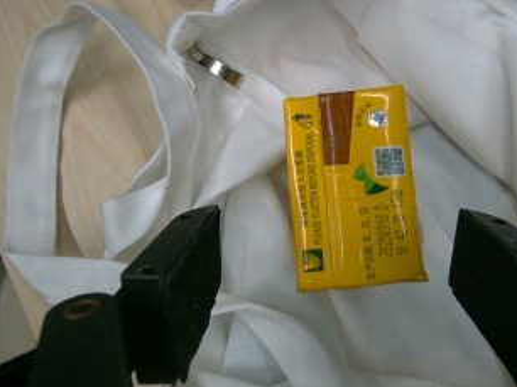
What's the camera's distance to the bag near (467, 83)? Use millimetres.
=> 203 millimetres
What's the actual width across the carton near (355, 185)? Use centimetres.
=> 3.8 centimetres
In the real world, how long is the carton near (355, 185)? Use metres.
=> 0.062 metres
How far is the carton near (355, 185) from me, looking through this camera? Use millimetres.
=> 114 millimetres
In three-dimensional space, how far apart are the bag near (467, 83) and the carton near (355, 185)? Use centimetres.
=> 13.1 centimetres
